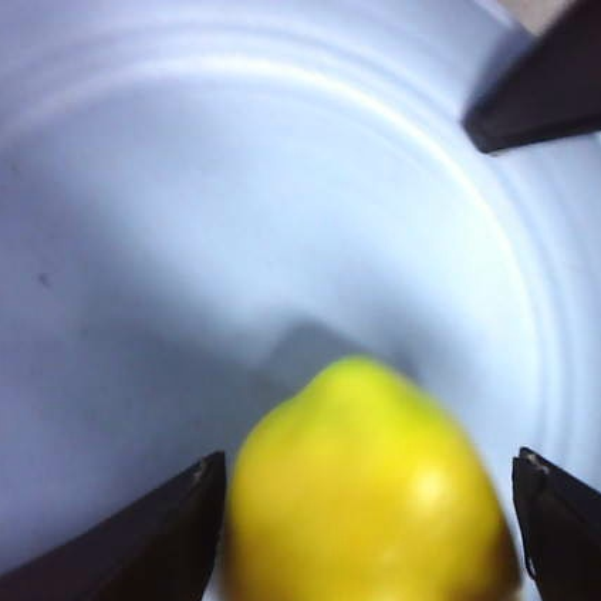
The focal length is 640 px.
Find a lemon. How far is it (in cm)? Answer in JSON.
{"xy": [368, 534], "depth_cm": 10.8}
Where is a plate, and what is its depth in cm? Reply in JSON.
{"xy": [162, 242], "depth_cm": 17.4}
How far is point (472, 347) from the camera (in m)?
0.20
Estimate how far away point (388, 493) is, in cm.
11.0
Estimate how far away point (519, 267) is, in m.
0.19
